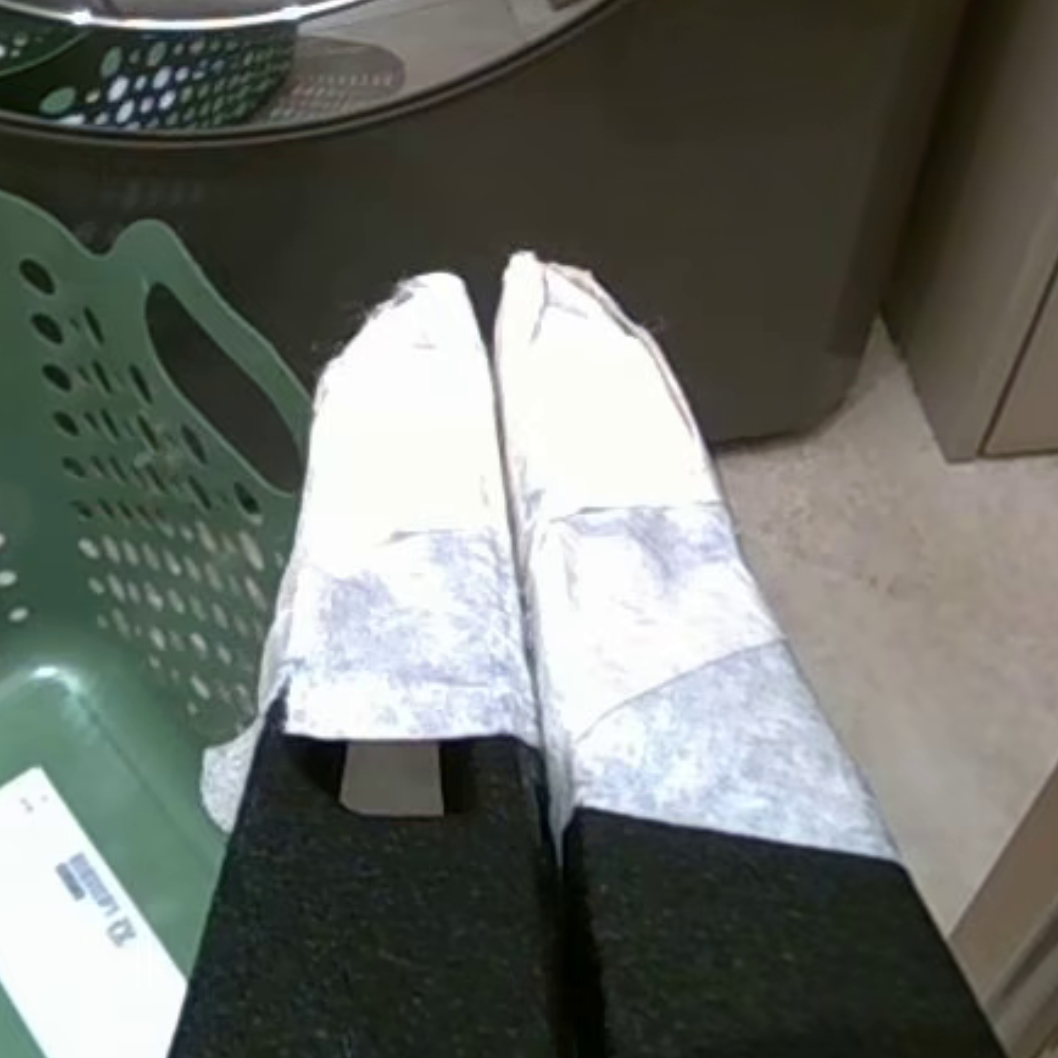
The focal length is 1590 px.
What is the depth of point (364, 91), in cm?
64.3
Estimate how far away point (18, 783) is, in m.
0.784
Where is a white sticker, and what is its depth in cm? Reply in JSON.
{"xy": [74, 954], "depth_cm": 72.8}
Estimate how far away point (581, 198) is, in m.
0.720
